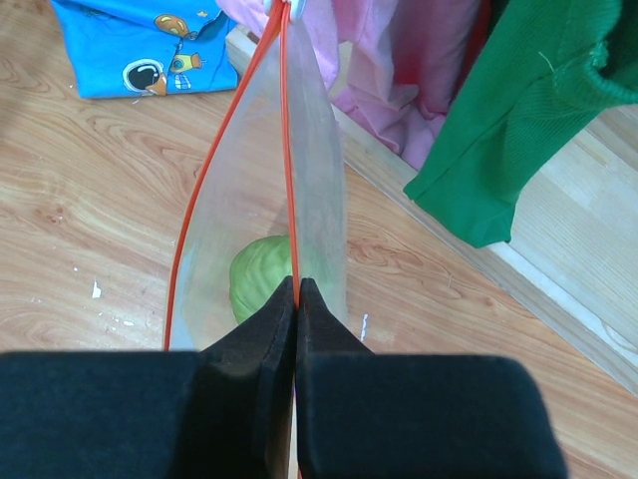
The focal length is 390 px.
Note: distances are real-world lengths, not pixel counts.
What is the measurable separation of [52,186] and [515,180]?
0.391 meters

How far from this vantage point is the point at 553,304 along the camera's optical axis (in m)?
0.363

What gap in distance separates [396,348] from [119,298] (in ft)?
0.874

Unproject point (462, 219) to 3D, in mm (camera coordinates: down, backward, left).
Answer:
(-13, -290, -109)

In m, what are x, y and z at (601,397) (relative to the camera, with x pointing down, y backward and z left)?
(0.168, -0.400, -0.298)

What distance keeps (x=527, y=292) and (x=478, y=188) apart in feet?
0.595

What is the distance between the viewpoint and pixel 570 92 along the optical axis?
120 mm

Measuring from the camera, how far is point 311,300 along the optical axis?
4.57 inches

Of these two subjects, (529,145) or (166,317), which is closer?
(529,145)

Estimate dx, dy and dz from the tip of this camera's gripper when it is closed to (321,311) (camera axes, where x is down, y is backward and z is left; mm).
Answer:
(1, 43, -8)

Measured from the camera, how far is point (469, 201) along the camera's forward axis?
26.9 centimetres

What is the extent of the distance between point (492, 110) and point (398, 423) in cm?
19.4

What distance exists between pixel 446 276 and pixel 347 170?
15.1 centimetres

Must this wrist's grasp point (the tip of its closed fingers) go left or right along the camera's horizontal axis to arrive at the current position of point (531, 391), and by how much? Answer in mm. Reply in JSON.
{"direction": "right", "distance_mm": 24}

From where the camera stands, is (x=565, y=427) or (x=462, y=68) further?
(x=565, y=427)

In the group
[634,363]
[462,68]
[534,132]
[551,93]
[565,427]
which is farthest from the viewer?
[565,427]

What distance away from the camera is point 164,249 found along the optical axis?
0.368 metres

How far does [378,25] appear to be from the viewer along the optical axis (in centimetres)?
19.3

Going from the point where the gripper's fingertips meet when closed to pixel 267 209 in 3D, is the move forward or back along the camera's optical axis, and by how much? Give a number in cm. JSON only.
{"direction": "forward", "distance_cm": 13.6}

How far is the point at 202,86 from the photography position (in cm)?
38.7

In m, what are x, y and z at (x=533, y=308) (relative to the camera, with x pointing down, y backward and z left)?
(0.074, -0.394, -0.223)

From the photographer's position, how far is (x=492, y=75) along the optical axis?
171 millimetres

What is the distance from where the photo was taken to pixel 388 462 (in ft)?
0.092

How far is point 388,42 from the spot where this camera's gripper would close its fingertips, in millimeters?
151

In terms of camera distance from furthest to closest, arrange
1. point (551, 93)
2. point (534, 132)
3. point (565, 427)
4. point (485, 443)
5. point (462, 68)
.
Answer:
point (565, 427) > point (462, 68) > point (534, 132) > point (551, 93) > point (485, 443)

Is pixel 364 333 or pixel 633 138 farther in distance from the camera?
pixel 633 138
